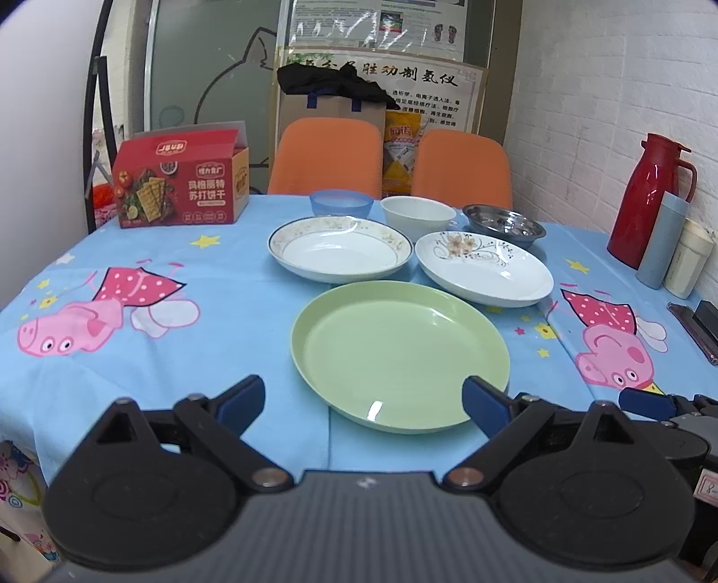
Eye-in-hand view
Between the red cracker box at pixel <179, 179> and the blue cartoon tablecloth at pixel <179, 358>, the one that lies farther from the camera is the red cracker box.
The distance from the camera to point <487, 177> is 104.8 centimeters.
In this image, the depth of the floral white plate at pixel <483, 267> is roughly 43.6 centimeters.
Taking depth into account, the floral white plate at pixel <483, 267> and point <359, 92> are 102.9 centimeters apart.
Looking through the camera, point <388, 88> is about 126.5 centimeters away.
